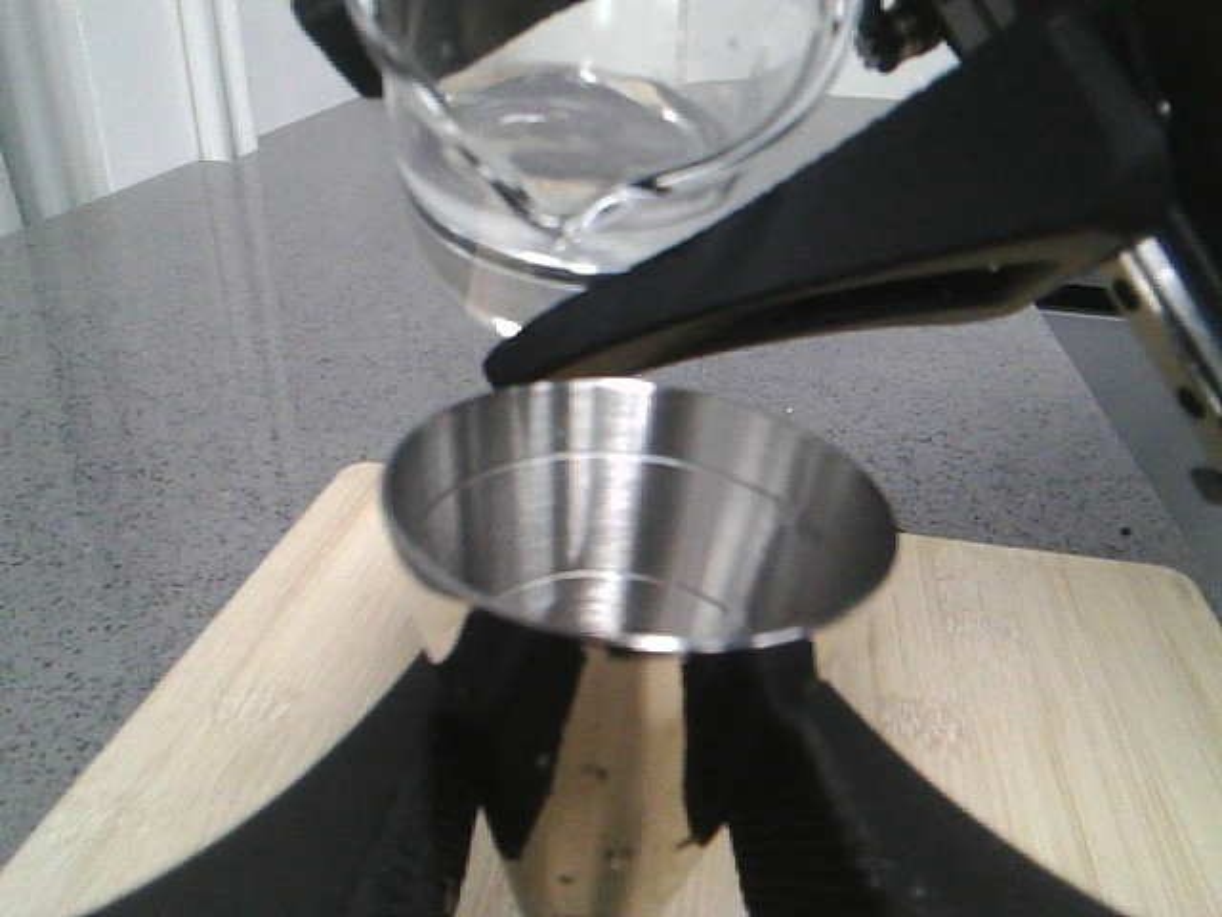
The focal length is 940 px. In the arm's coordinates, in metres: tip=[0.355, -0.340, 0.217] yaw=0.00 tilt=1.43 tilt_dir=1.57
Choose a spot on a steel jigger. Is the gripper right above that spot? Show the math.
Steel jigger: pixel (638, 528)
Where the gripper would land: (608, 688)
Gap right in the picture ≈ 0.004 m
Gap up in the picture ≈ 0.004 m
Picture right, in the arm's axes = (cos(yaw), sin(yaw)) = (cos(0.00), sin(0.00)) = (1.000, 0.000)
Picture up, in the arm's axes = (-sin(yaw), cos(yaw)) = (0.000, 1.000)
Move = gap right * picture right + gap up * picture up = 0.004 * (1.000, 0.000) + 0.004 * (0.000, 1.000) = (0.004, 0.004) m
New position = tip + move = (0.355, -0.340) + (0.004, 0.004) = (0.359, -0.336) m
Distance to move = sqrt(0.004^2 + 0.004^2) = 0.006 m
Lined up (within 0.02 m)? 0.006 < 0.02, so yes
